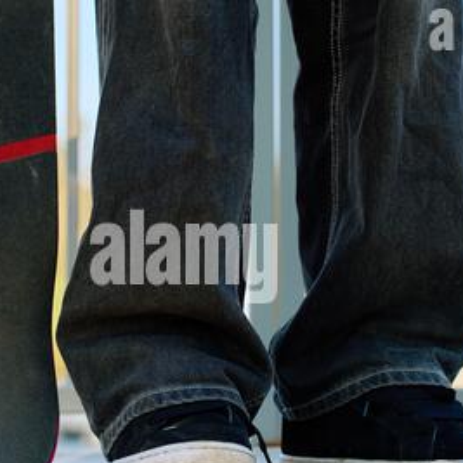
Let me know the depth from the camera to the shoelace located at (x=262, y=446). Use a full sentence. The distance from the camera to the shoelace located at (x=262, y=446) is 2.09 metres.
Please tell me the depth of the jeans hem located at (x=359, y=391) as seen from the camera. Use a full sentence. The distance between the camera and the jeans hem located at (x=359, y=391) comes out to 2.18 metres.
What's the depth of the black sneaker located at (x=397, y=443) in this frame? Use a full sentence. The camera is separated from the black sneaker located at (x=397, y=443) by 2.11 metres.
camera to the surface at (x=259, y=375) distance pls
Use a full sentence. The surface at (x=259, y=375) has a depth from the camera of 2.10 metres.
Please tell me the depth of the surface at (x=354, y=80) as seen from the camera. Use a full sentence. The range from the camera to the surface at (x=354, y=80) is 2.24 metres.
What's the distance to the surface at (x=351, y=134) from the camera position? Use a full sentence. The range from the camera to the surface at (x=351, y=134) is 2.25 metres.
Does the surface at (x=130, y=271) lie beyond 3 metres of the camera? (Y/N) N.
